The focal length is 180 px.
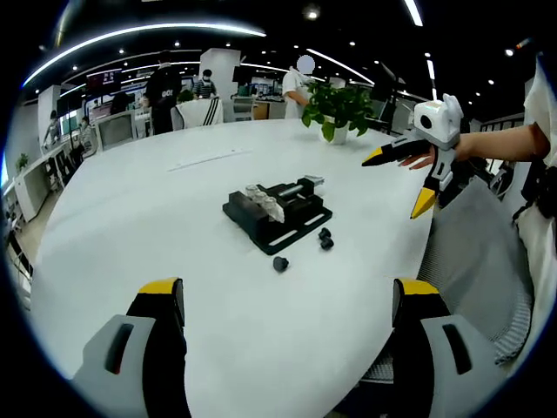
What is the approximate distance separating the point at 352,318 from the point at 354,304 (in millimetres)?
19

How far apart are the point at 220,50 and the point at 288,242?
6.016 m

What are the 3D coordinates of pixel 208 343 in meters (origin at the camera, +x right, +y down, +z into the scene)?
(-0.074, 0.136, 0.127)

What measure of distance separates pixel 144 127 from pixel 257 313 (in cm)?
296.7

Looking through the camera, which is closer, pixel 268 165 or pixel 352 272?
pixel 352 272

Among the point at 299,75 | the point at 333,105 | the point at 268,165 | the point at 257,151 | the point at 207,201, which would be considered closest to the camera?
the point at 207,201

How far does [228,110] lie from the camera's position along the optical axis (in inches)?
44.28

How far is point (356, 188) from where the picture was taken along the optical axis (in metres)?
0.441

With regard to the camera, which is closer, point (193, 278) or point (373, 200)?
point (193, 278)

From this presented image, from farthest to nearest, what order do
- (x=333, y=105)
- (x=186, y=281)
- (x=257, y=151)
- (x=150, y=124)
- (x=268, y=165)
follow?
(x=150, y=124), (x=333, y=105), (x=257, y=151), (x=268, y=165), (x=186, y=281)

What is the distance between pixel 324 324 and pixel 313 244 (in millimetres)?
124

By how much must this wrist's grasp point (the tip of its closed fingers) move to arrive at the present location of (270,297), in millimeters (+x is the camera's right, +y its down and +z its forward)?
(-20, 47, 70)

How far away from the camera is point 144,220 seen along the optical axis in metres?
0.258

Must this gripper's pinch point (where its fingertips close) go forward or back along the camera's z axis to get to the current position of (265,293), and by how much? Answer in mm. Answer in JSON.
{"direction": "forward", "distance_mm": 73}

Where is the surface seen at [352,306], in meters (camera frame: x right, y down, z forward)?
(0.077, 0.120, 0.178)

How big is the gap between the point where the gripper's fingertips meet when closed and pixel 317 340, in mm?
88

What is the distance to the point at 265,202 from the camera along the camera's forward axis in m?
0.256

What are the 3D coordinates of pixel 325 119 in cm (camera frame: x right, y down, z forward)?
(18.2, -37.0, 75.1)

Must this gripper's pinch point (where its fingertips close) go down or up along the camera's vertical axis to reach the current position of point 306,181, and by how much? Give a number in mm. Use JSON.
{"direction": "up", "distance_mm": 98}

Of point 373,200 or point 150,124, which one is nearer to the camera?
point 373,200

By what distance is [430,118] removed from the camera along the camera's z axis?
0.187 meters

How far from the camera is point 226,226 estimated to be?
277 mm

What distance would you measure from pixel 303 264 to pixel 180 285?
16.8 cm

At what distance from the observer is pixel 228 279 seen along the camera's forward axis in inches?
7.82

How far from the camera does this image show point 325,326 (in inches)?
6.20

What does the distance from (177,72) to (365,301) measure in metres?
2.649

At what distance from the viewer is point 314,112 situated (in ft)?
2.494
